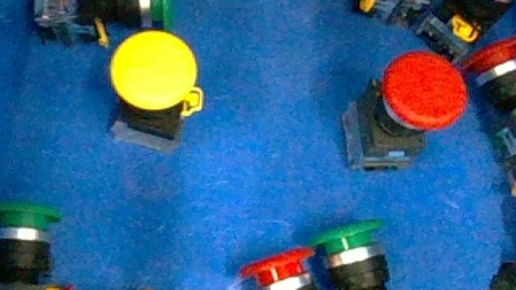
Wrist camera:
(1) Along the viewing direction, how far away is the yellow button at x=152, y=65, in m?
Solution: Roughly 0.288m from the viewpoint.
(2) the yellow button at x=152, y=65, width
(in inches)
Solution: About 1.5in across.
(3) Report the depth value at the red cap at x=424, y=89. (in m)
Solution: Somewhere near 0.274m.
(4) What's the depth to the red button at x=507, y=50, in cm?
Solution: Approximately 32.2cm.
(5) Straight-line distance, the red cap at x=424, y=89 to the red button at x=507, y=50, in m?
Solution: Close to 0.081m.
